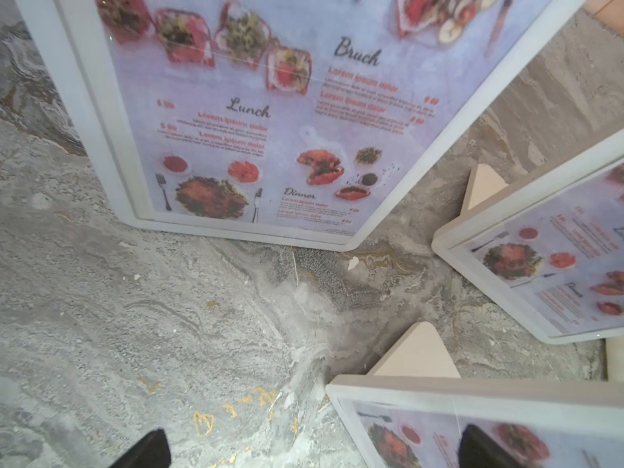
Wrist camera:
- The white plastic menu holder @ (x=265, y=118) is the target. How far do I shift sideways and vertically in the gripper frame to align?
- Move the gripper 20 mm to the left and 85 mm up.
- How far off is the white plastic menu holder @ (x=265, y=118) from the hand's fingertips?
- That's about 117 mm.
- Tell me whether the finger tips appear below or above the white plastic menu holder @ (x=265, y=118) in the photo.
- The finger tips appear below the white plastic menu holder @ (x=265, y=118) in the photo.
